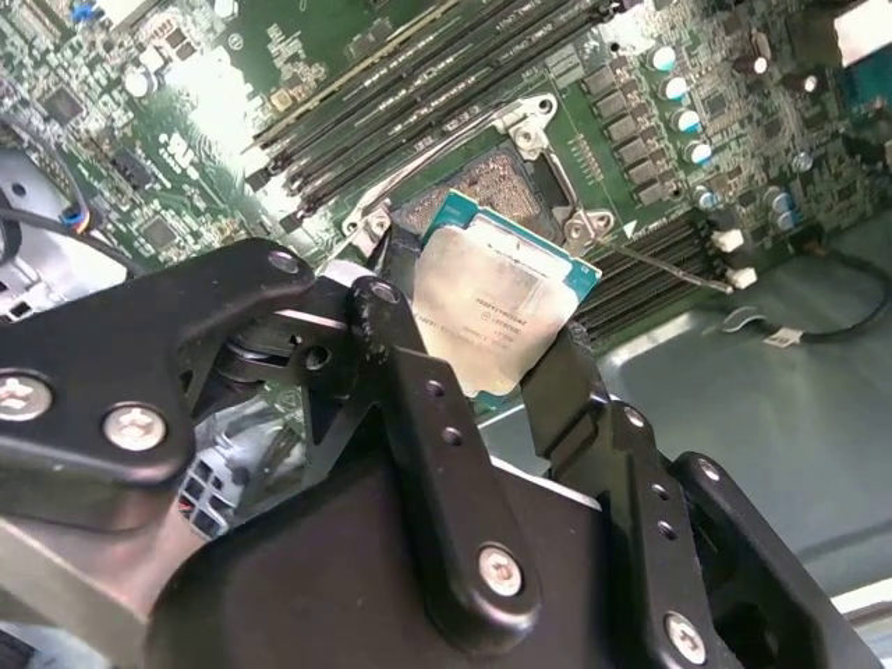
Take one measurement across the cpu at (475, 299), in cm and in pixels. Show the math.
Actual span ≈ 4.3 cm
Edges: (416, 265), (551, 343)
Span in the image = √((551 − 416)² + (343 − 265)²) = 156 px
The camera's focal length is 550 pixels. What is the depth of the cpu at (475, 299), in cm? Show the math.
Depth = focal length × actual span / span in the image = 550 × 4.3 / 156 = 15.2 cm
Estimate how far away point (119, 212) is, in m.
0.240
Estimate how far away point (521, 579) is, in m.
0.064
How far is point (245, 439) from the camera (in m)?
0.326
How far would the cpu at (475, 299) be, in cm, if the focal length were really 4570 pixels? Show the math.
Depth = focal length × actual span / span in the image = 4570 × 4.3 / 156 = 126.0 cm
